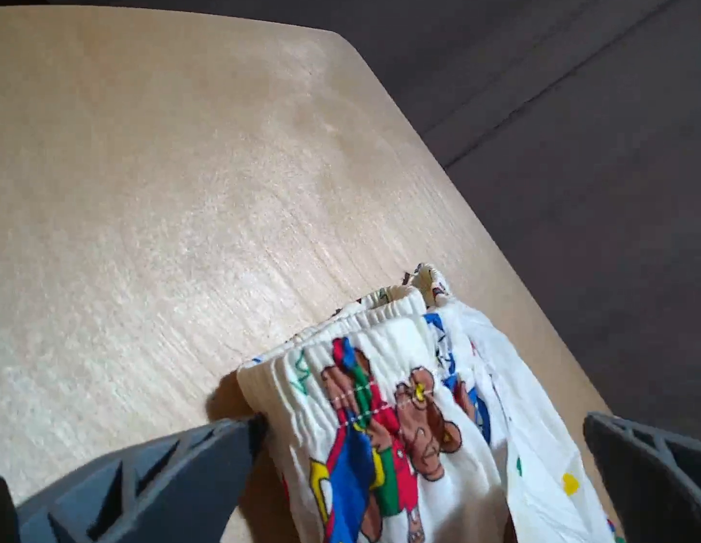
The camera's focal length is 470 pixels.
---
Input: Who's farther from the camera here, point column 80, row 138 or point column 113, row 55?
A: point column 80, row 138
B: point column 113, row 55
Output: B
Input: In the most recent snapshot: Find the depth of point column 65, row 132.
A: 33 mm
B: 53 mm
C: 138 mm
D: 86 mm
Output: C
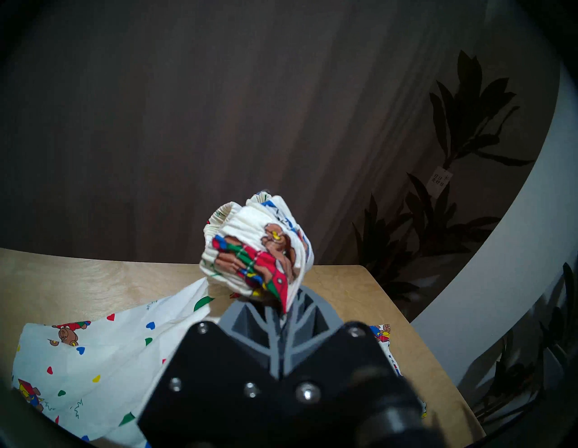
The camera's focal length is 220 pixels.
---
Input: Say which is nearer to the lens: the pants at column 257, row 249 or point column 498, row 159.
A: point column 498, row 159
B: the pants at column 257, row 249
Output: B
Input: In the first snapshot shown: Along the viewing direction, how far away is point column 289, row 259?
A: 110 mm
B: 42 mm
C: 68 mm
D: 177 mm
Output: D
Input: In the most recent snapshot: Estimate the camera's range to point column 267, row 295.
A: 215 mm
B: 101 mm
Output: B
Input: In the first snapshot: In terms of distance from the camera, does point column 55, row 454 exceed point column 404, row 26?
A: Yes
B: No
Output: B
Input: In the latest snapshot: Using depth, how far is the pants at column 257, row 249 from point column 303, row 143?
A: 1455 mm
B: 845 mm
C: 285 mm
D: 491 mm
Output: B
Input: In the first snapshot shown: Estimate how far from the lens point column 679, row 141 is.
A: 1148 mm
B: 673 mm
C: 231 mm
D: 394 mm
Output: B
